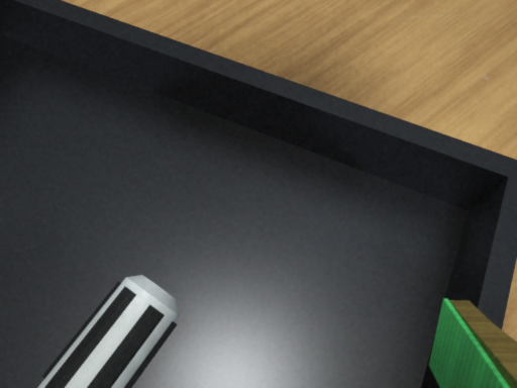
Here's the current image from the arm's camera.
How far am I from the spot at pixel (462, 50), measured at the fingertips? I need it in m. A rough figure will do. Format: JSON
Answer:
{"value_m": 0.15}
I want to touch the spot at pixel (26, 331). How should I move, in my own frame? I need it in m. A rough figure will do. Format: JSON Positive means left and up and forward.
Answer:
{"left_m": 0.06, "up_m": -0.03, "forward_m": 0.03}
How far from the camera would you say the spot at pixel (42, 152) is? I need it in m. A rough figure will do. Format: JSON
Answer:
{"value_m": 0.15}
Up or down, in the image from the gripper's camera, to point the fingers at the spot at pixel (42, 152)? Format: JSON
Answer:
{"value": "up"}
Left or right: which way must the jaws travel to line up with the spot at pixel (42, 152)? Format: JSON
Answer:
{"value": "left"}
